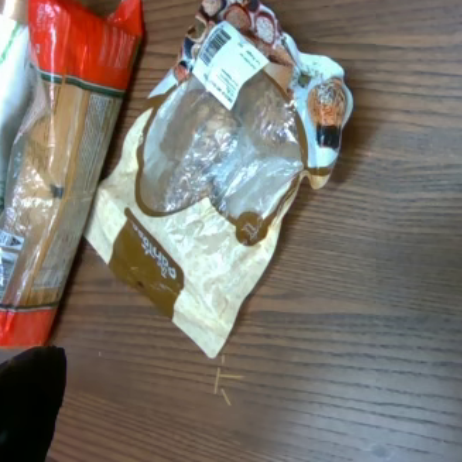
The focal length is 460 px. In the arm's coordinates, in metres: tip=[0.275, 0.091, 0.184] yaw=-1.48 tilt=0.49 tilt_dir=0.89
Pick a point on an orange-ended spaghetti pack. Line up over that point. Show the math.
Orange-ended spaghetti pack: pixel (45, 195)
Going straight down, the gripper lands at: (400, 235)
Offset right in the picture ≈ -0.243 m
Offset up in the picture ≈ 0.020 m
Picture right, in the arm's axes = (cos(yaw), sin(yaw)) = (cos(-1.48), sin(-1.48)) = (0.091, -0.996)
Picture up, in the arm's axes = (-sin(yaw), cos(yaw)) = (0.996, 0.091)
Move = offset right × picture right + offset up × picture up = -0.243 × (0.091, -0.996) + 0.020 × (0.996, 0.091) = (-0.002, 0.244) m
Target = tip + move = (0.275, 0.091) + (-0.002, 0.244) = (0.273, 0.335) m
Length of the move = √((-0.002)² + 0.244²) = 0.244 m
Lined up before the move (within 0.02 m)? 0.244 ≥ 0.02, so no
